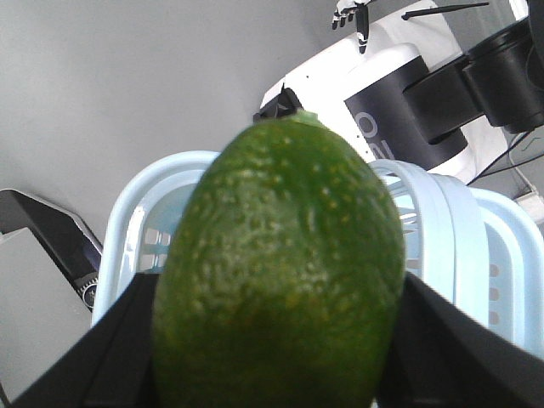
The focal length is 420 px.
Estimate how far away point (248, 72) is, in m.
1.200
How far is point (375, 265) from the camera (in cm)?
8.9
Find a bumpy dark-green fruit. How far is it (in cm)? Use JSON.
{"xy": [280, 263], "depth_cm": 8.0}
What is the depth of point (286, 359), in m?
0.080
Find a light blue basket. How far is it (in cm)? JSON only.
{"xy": [128, 243], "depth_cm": 25.7}
